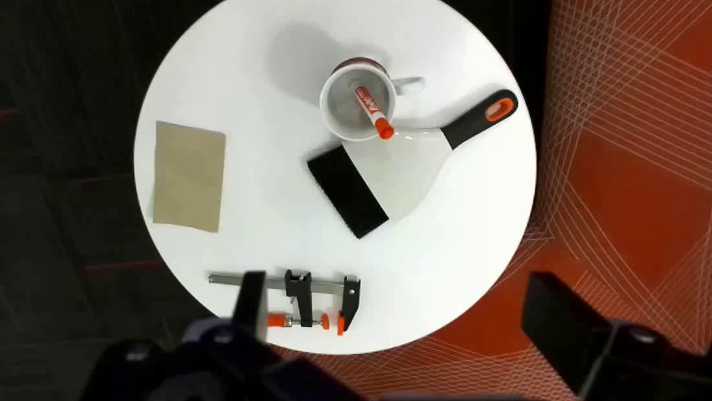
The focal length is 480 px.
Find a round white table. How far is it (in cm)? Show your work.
Location: (275, 175)
Endpoints: (134, 177), (535, 177)
Size in the image = 535 - 134 = 401 px
Real size ≈ 59.8 cm
Depth = focal length × real size / size in the image = 480 × 59.8 / 401 = 71.6 cm
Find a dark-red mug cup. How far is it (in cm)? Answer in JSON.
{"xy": [343, 116], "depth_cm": 65.9}
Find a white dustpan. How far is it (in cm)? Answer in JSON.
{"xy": [405, 175], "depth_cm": 69.0}
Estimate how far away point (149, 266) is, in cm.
158.7
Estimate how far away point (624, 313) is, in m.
1.08
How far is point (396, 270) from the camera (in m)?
0.78
